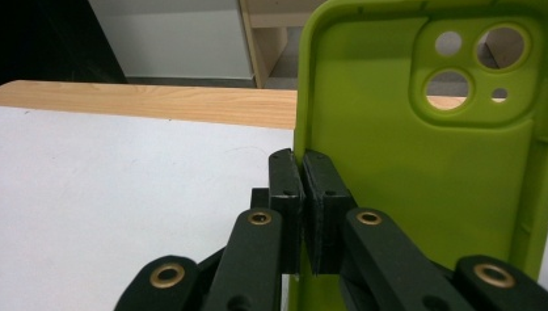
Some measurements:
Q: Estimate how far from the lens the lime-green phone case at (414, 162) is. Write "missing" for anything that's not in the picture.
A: It's roughly 4.0 inches from the lens.
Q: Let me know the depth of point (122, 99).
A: Somewhere near 15.0 inches.
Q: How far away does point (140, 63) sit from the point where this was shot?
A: It's roughly 60.7 inches from the lens.
